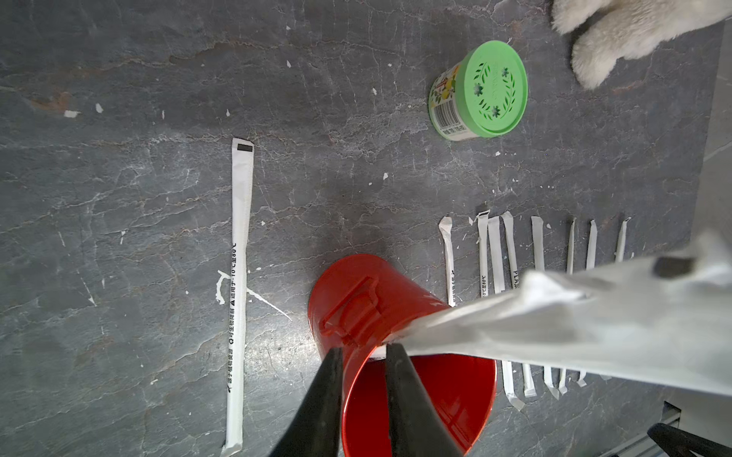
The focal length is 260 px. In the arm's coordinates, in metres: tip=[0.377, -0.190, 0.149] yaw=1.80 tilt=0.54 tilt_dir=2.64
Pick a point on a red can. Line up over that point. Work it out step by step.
Red can: at (364, 303)
Spot straight below the gripper: (307, 271)
Gap right in the picture ≈ 0.019 m
Gap up in the picture ≈ 0.002 m
Picture right, in the arm's axes = (cos(yaw), sin(yaw)) = (cos(1.80), sin(1.80)) = (-0.227, 0.974)
Picture up, in the arm's axes = (-sin(yaw), cos(yaw)) = (-0.974, -0.227)
Move = gap right * picture right + gap up * picture up = 0.019 * (-0.227, 0.974) + 0.002 * (-0.974, -0.227) = (-0.006, 0.018) m
New position = tip + move = (0.377, -0.190) + (-0.006, 0.018) = (0.371, -0.172) m
Distance to move = sqrt((-0.006)^2 + 0.018^2) = 0.019 m
Lined up before the move (within 0.02 m)? 0.019 < 0.02, so yes
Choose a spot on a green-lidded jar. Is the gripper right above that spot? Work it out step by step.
Green-lidded jar: at (476, 103)
Spot straight below the gripper: (307, 271)
Gap right in the picture ≈ 0.125 m
Gap up in the picture ≈ 0.127 m
Picture right, in the arm's axes = (cos(yaw), sin(yaw)) = (cos(1.80), sin(1.80)) = (-0.227, 0.974)
Picture up, in the arm's axes = (-sin(yaw), cos(yaw)) = (-0.974, -0.227)
Move = gap right * picture right + gap up * picture up = 0.125 * (-0.227, 0.974) + 0.127 * (-0.974, -0.227) = (-0.152, 0.093) m
New position = tip + move = (0.377, -0.190) + (-0.152, 0.093) = (0.225, -0.097) m
Distance to move = sqrt((-0.152)^2 + 0.093^2) = 0.178 m
Lined up (within 0.02 m)? 0.178 >= 0.02, so no
